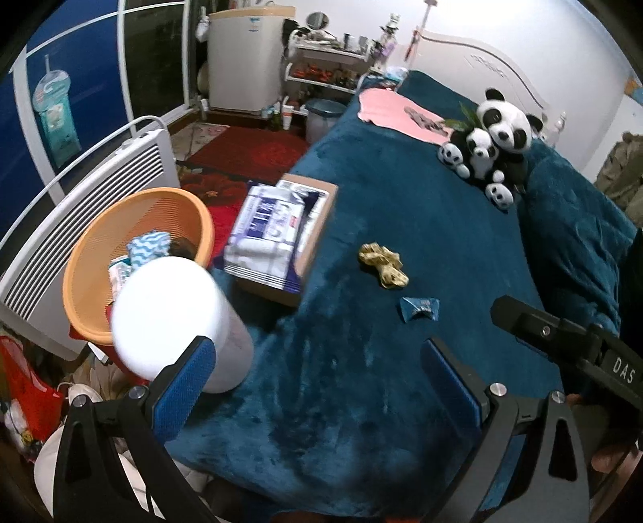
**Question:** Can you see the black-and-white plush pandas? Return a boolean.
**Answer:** true

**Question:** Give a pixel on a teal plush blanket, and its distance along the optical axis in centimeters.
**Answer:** [402, 209], 48.6 centimetres

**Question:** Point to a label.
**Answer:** [239, 350]

